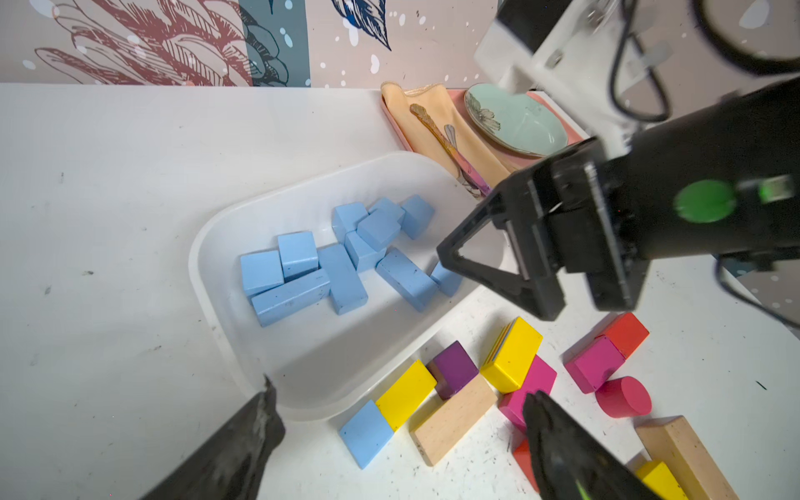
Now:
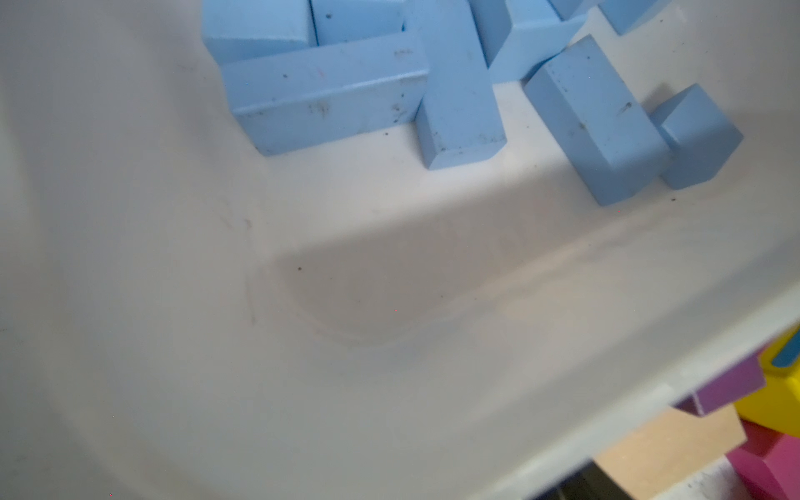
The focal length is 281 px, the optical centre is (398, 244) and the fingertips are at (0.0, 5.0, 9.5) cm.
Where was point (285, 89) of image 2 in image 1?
[276, 301]
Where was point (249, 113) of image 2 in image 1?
[263, 313]
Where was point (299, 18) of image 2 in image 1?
[279, 275]
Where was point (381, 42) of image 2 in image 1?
[310, 275]
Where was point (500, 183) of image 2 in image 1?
[372, 312]
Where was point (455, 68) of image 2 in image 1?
[342, 274]
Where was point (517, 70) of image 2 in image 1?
[369, 266]
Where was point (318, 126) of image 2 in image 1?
[288, 309]
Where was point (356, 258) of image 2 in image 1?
[310, 363]
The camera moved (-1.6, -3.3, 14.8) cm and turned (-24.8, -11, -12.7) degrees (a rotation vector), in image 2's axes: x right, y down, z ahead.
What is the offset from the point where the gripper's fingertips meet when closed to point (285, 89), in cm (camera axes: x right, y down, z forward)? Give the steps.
Match in image 1: (276, 301)
Lens distortion: small, but non-square pixels can throw off triangulation
Depth ≈ 8.1 cm
Right of the camera ≈ -3.2 cm
Down from the camera ≈ -4.2 cm
Offset = (right, down, depth) − fingertips = (-3.2, -4.2, 8.1) − (0.0, 5.0, 9.5) = (-3.2, -9.2, -1.4) cm
Would the fingertips close on that exact spot? no
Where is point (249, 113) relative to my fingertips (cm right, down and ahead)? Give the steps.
Match in image 1: (263, 313)
Lens distortion: small
Without the rotation = (263, 313) rotated by (24.8, 11, 12.7) degrees = (326, 166)
Parallax in x = 326 − 249 = 77 px
Pixels from centre = 326 − 398 = -72 px
Depth = (focal length × move right − pixels from centre × move ahead) / parallax = (281 × (-1.6) − (-72) × 14.8) / 77 = (-449.6 − (-1065.6)) / 77 = 616 / 77 = 8.0 cm
Right of the camera ≈ -4.2 cm
Down from the camera ≈ -3.5 cm
Offset = (right, down, depth) − fingertips = (-4.2, -3.5, 8.0) − (0.0, 5.0, 9.5) = (-4.2, -8.5, -1.5) cm
Would the fingertips close on that exact spot? no
